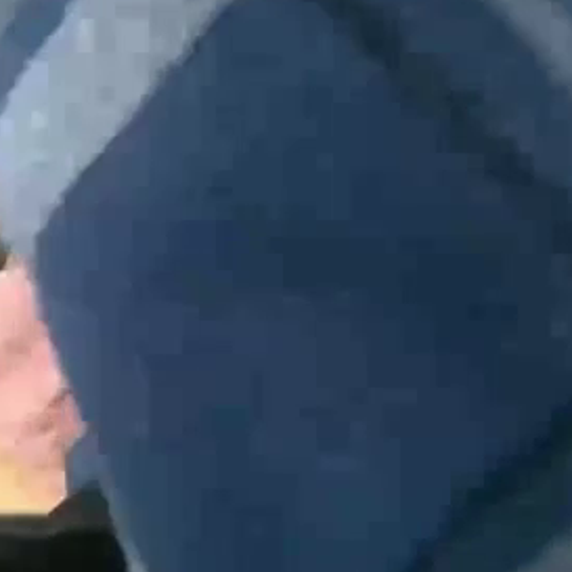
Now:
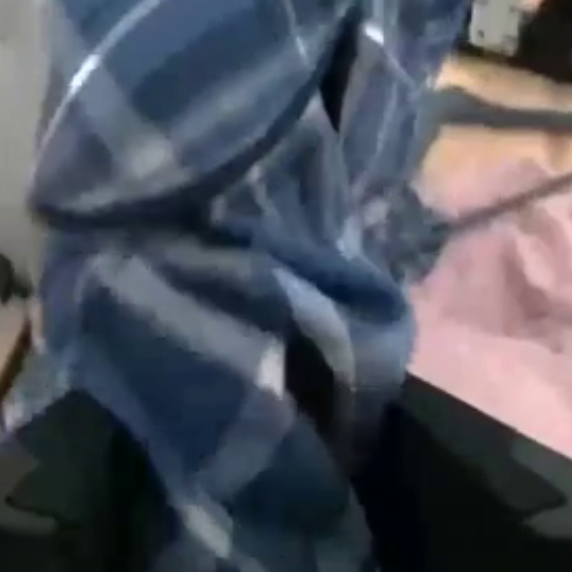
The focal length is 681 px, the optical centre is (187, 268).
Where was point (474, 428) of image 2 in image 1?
on the gripper
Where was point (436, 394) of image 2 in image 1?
on the gripper
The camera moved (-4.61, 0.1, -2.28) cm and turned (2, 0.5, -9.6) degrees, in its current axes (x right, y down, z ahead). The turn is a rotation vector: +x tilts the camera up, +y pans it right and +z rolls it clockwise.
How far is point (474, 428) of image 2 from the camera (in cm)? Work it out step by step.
Match in image 1: it moves with the camera, so can't triangulate
Estimated depth: about 7.6 cm
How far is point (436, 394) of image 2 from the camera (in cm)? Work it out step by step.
Match in image 1: it moves with the camera, so can't triangulate
Estimated depth: about 8.7 cm
